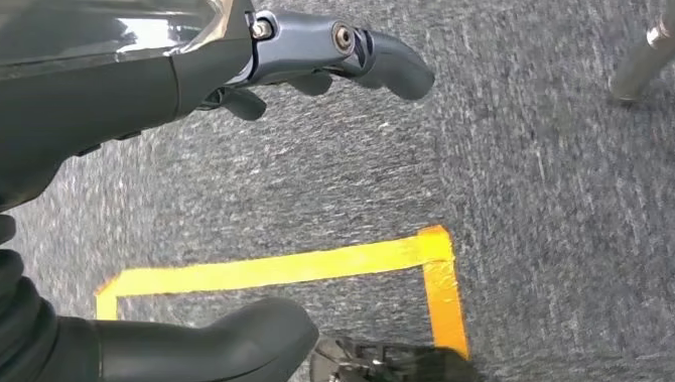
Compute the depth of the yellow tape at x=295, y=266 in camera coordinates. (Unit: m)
0.394 m
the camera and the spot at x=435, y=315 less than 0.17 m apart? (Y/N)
N
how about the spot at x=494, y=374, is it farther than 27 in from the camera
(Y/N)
N
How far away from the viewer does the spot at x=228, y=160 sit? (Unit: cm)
42.7 cm
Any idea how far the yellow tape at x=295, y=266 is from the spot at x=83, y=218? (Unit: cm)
24.4 cm
